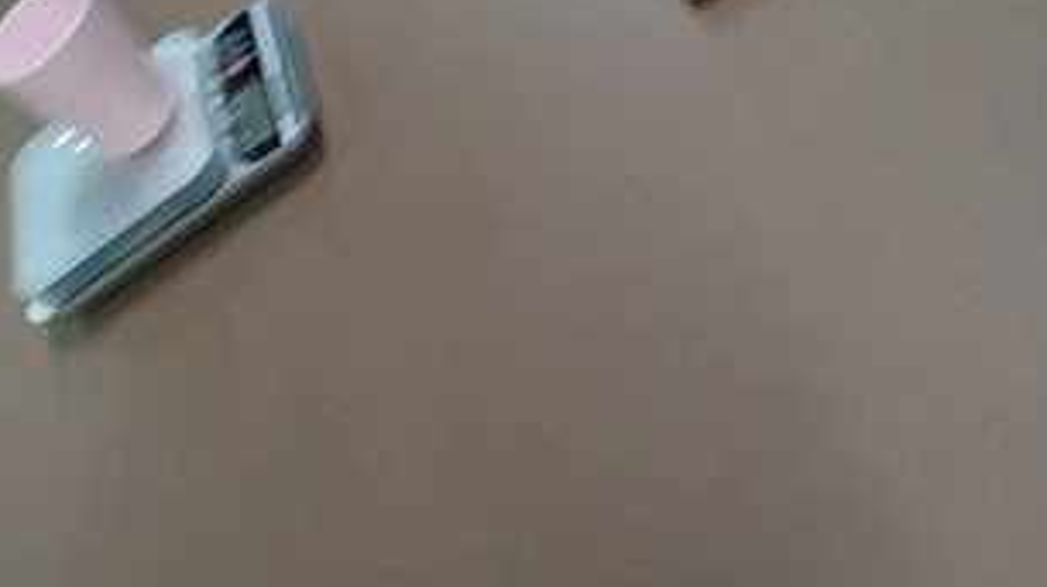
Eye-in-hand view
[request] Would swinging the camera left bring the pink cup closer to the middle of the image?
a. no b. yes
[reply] b. yes
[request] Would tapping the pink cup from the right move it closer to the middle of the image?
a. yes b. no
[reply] b. no
